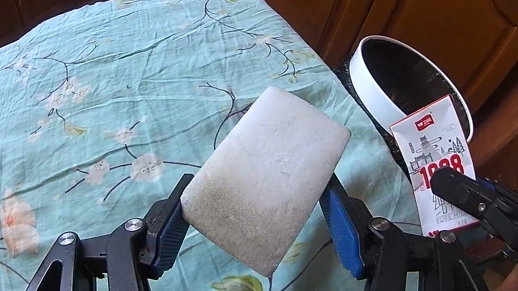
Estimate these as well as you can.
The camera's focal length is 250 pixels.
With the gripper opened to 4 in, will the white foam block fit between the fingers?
Yes.
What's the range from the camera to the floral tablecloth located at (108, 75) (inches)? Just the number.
8.9
